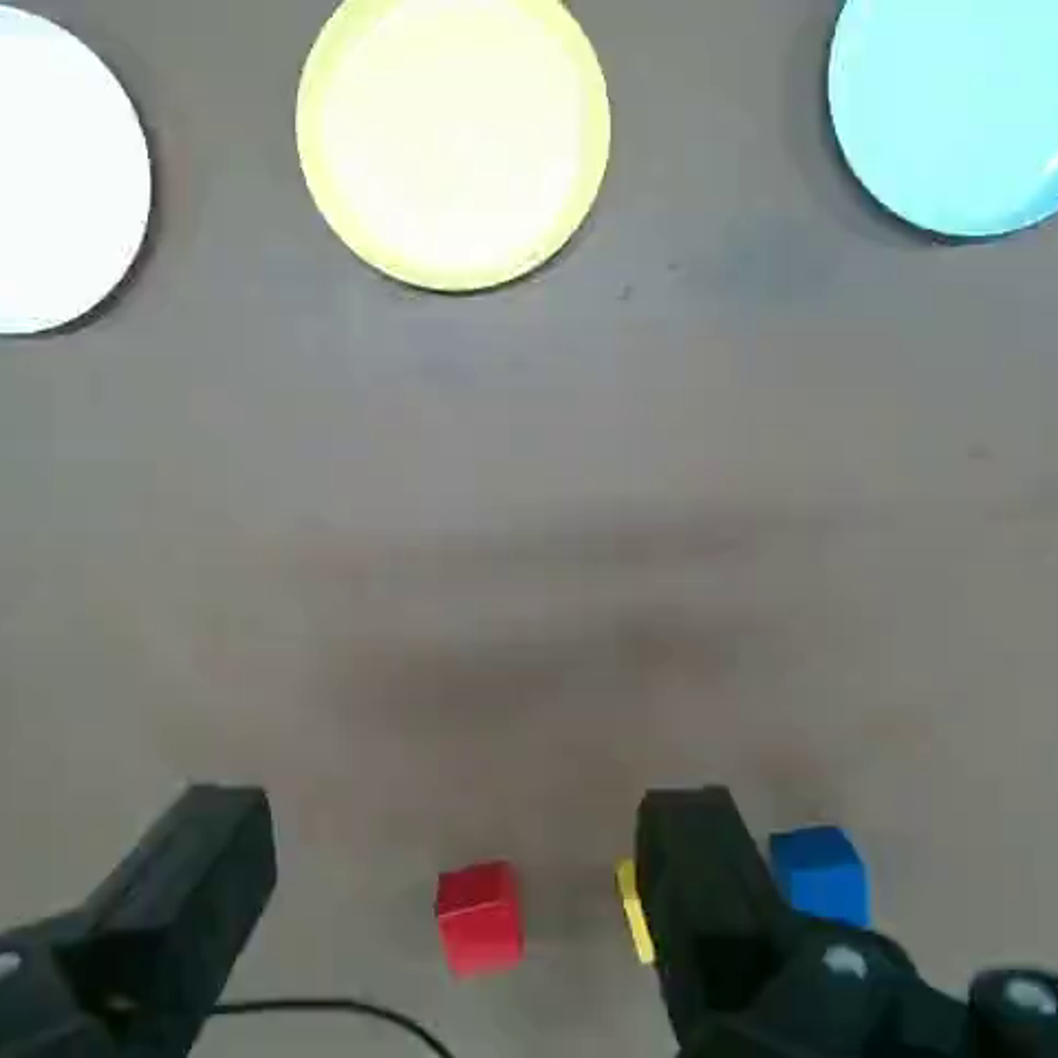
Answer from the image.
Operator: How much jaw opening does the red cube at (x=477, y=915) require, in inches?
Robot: About 2.2 in.
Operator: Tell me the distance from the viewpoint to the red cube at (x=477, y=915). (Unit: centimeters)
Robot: Depth: 55.3 cm.
